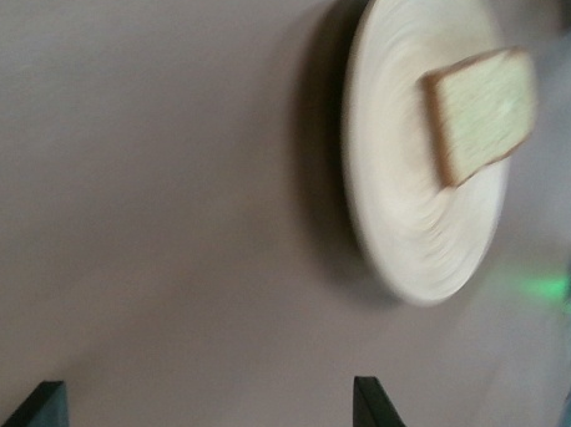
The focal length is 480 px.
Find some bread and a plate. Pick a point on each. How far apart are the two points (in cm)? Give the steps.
Bread: at (479, 97), depth ≈ 45.6 cm
Plate: at (423, 232), depth ≈ 42.9 cm
Gap across the image ≈ 14.2 cm
Depth gap = 45.6 - 42.9 = 2.7 cm
Total distance = √(gap across the image² + depth gap²) = √(14.2² + 2.7²) = 14.5 cm
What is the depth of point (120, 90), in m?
0.256
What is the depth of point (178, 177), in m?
0.283
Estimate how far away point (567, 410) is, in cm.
91.0
